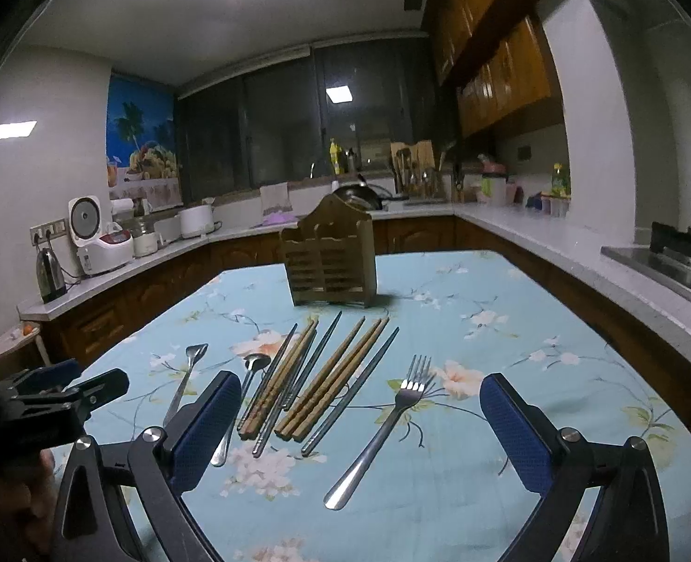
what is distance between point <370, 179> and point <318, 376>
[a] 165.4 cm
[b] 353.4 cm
a

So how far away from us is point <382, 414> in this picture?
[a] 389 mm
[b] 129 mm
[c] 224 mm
c

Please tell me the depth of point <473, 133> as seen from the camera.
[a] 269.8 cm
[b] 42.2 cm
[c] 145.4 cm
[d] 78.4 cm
c

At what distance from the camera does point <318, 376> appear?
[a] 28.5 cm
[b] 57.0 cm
a

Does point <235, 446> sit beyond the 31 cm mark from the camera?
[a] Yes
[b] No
b

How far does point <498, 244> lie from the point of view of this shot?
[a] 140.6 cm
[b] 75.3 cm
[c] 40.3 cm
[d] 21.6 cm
b

